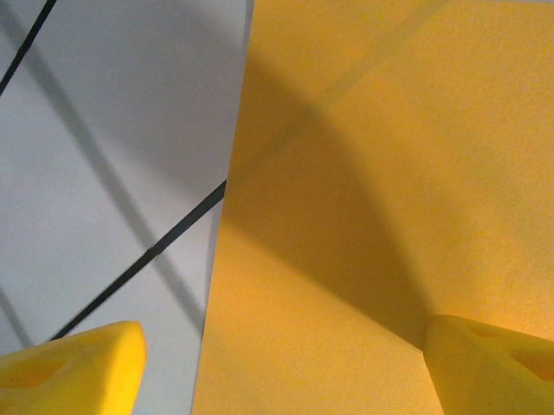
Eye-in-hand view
- How far from the camera would you say the surface at (x=362, y=15) is?
- ~88 mm
- What's the z-distance of the surface at (x=351, y=187) from the camera?
- ~96 mm
- Of the surface at (x=284, y=22) and the surface at (x=182, y=281), which sits deeper in the scene?
- the surface at (x=182, y=281)
